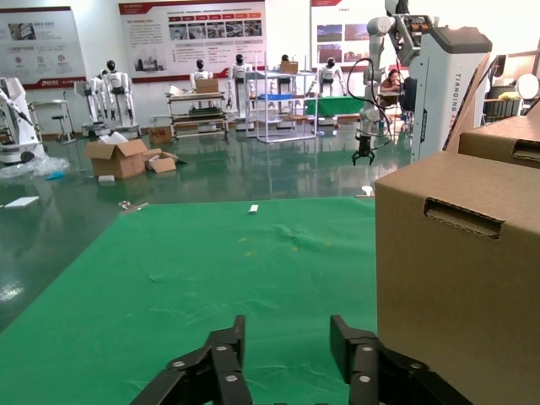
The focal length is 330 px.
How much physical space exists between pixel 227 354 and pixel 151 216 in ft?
2.705

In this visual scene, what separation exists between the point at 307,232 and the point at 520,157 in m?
0.492

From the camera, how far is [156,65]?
5.842 m

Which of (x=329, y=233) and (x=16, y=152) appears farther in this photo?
(x=16, y=152)

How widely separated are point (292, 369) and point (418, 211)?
0.270m

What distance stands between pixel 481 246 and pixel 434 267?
4.8 centimetres

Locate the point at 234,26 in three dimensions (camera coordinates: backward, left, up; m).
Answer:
(-5.757, 0.572, 3.050)

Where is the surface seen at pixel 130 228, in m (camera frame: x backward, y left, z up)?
(-0.836, 0.348, -0.069)

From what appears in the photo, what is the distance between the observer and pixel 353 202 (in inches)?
35.02

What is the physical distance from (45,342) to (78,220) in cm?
258.5

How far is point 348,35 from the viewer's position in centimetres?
577.7

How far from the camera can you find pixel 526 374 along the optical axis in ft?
0.692

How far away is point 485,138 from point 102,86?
617.7 cm

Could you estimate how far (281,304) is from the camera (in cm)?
52.9

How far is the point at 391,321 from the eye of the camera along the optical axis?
326 mm

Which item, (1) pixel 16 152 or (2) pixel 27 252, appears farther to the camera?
(1) pixel 16 152

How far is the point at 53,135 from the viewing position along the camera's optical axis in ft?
19.004

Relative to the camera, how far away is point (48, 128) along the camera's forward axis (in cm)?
574.1

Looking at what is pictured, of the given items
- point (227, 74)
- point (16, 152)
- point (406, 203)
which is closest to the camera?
point (406, 203)

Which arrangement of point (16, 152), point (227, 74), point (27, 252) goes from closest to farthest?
point (27, 252)
point (16, 152)
point (227, 74)

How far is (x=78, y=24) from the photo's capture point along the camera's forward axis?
547.5cm

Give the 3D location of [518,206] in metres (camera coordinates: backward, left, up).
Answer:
(-0.213, -0.163, -0.004)

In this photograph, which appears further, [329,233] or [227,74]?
[227,74]
